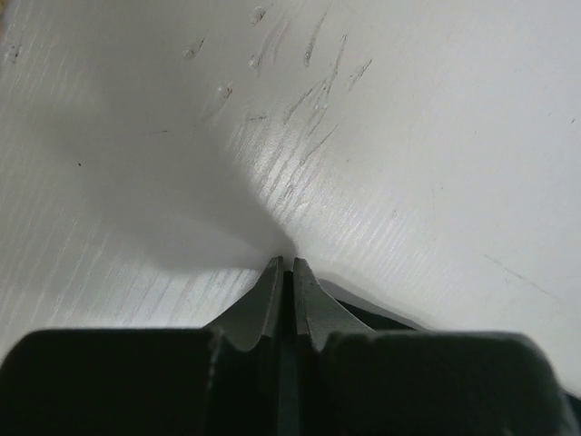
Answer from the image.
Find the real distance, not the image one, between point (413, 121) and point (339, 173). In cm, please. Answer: Around 3.6 cm.
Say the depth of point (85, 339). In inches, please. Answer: Around 1.3 in.
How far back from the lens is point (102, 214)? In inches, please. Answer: Around 4.9 in.
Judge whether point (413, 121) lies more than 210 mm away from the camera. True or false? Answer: False.
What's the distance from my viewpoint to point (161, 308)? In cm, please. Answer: Around 14.6 cm.
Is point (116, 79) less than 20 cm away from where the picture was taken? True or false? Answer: True.
